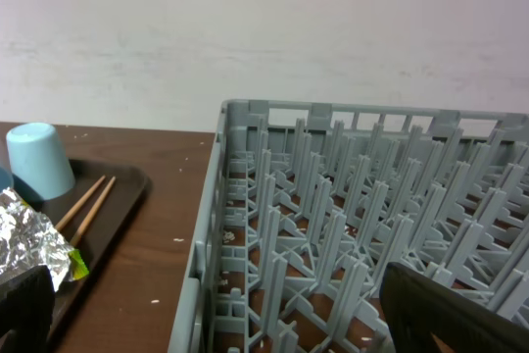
quick check: the foil wrapper left or right of the tool tip

left

remaining end effector advance to the foil wrapper? Give it in cm. Number only.

14.1

